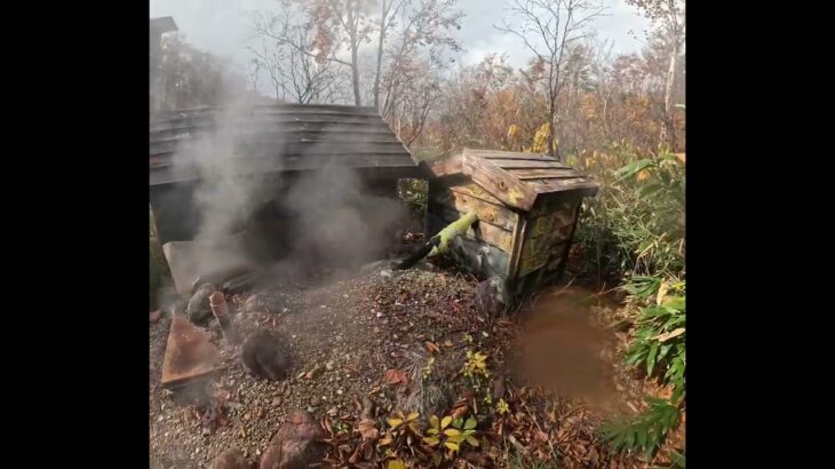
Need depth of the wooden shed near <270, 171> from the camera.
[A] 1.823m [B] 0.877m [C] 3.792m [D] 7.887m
C
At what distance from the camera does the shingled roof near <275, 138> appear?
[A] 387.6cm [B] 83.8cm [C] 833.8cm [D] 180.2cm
A
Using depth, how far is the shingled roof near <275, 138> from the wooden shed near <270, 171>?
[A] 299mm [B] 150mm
A
